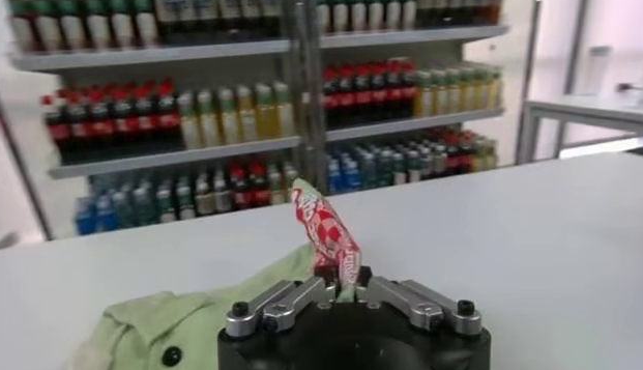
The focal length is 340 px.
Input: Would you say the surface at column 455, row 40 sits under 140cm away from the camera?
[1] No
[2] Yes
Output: 1
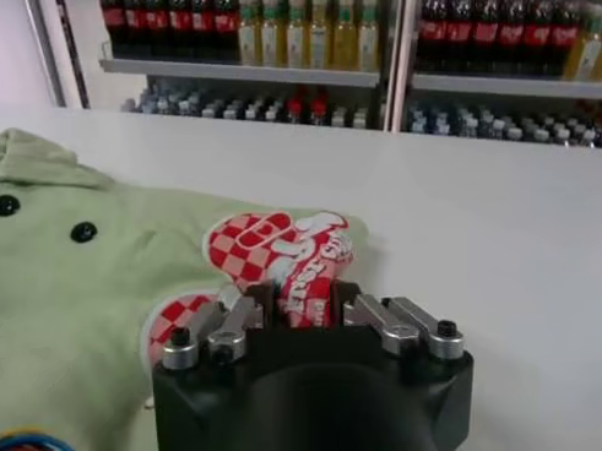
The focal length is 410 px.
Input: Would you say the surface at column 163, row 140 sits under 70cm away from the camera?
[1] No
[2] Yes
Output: 2
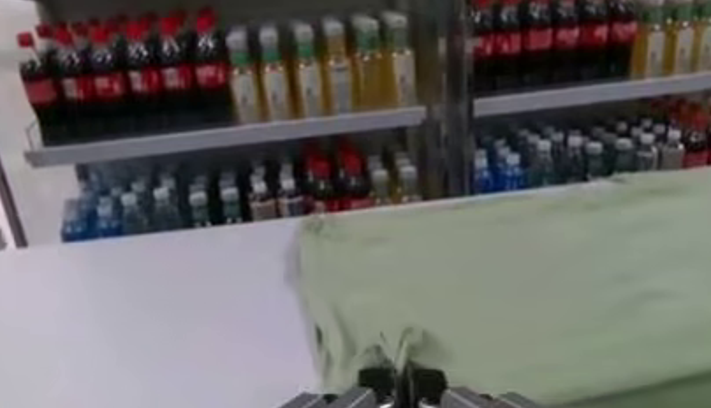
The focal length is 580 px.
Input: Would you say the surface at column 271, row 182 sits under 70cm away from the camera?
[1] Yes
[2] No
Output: 2
